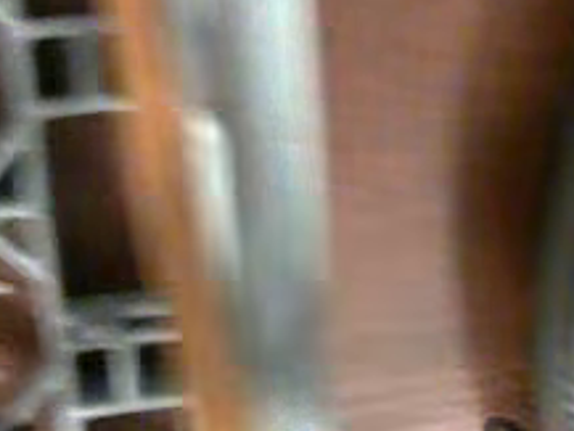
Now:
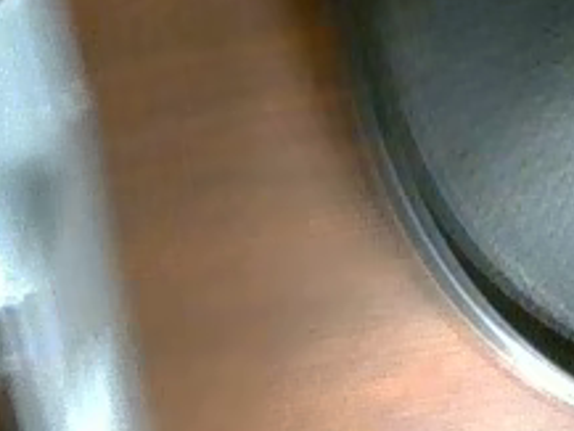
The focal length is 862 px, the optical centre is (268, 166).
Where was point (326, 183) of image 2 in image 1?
out of view
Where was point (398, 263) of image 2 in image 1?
out of view
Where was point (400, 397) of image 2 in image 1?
out of view
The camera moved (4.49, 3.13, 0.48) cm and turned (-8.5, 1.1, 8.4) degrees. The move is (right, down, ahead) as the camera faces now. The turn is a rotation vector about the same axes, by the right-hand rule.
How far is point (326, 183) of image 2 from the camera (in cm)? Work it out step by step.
Match in image 1: out of view, so can't triangulate
Depth by eye: about 23.7 cm
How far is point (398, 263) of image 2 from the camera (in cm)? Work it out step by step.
Match in image 1: out of view, so can't triangulate
Depth by eye: about 25.1 cm
